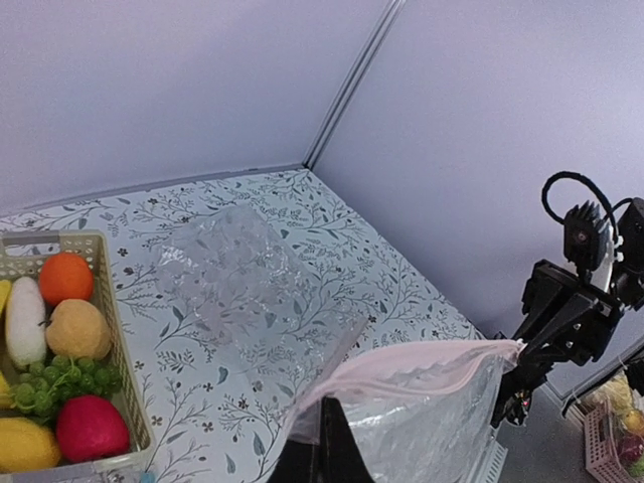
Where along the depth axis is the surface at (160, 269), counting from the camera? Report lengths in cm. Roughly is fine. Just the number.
50
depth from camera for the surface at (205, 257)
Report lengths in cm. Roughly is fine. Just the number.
56
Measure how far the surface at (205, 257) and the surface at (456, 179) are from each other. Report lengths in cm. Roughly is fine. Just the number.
60
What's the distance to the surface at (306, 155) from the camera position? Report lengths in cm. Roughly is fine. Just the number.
101
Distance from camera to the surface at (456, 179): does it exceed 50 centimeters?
Yes.
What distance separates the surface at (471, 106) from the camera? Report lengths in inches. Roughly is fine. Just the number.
28
